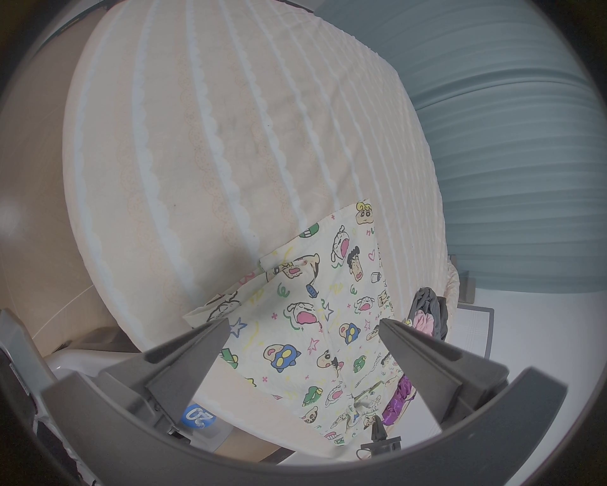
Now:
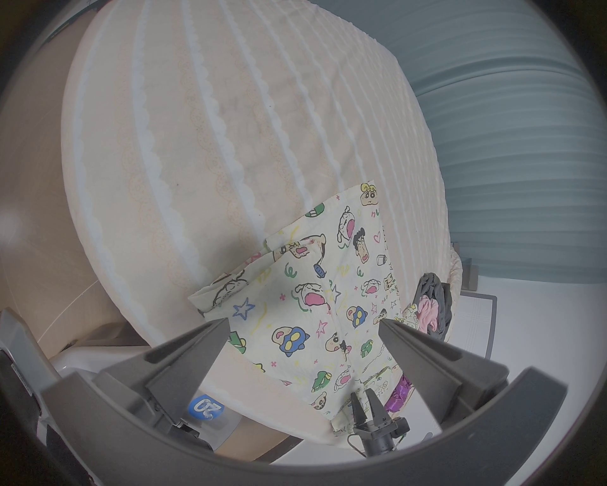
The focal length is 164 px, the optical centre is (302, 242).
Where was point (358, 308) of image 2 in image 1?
[350, 325]
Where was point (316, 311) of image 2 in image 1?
[308, 329]
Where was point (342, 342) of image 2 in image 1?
[334, 358]
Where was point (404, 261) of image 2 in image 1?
[399, 277]
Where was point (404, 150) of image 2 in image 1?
[401, 166]
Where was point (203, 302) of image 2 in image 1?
[197, 321]
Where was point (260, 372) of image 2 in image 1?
[251, 387]
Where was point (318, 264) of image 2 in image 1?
[310, 284]
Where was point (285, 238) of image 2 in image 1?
[279, 258]
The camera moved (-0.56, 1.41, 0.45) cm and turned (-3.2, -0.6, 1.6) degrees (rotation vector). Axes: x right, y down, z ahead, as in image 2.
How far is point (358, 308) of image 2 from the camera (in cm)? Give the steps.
Same point in image 1: (350, 325)
Lens distortion: too large to triangulate
Depth ≈ 27.8 cm
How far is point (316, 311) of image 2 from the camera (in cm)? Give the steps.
Same point in image 1: (308, 329)
Lens distortion: small
With the camera's turn undone = (308, 329) rotated by (3.2, 0.6, -1.6) degrees = (312, 317)
Shift in y = 317 − 311 = 6 px, too small to triangulate
Depth ≈ 21.3 cm
